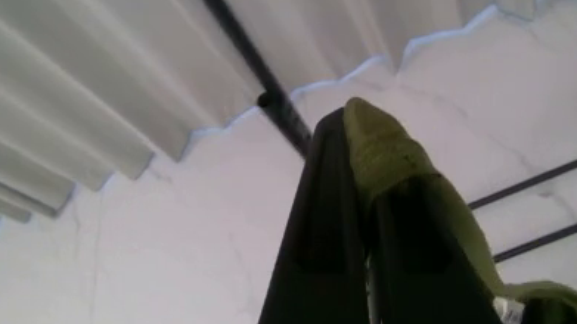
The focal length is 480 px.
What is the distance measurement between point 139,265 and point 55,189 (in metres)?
0.464

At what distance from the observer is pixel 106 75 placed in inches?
54.14

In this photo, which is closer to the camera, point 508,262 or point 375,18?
point 508,262

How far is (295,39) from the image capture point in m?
1.389

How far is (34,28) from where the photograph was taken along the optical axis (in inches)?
46.94

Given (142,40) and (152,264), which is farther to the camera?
(152,264)

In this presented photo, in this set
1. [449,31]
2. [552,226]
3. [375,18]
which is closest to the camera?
[552,226]

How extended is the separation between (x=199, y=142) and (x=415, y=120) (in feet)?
2.401

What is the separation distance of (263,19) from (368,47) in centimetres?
34.5

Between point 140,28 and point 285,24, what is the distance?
0.391m

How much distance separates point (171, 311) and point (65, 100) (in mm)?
680

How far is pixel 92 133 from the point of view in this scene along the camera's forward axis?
1519mm

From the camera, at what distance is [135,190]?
5.476 feet

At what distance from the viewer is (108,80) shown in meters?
1.384

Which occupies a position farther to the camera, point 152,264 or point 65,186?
point 65,186

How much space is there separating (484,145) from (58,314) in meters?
1.391

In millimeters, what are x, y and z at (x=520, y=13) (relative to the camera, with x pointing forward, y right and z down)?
(1356, 690, -441)

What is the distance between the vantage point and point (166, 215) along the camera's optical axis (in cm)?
156.4

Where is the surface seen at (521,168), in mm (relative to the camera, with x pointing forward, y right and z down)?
(1173, 590, 16)

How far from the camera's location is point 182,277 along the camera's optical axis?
143.8 cm

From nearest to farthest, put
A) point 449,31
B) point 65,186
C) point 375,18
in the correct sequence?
point 375,18 < point 449,31 < point 65,186

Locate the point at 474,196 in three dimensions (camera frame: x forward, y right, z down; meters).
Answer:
(1.192, 0.474, 0.087)

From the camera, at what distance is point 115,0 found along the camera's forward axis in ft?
3.830
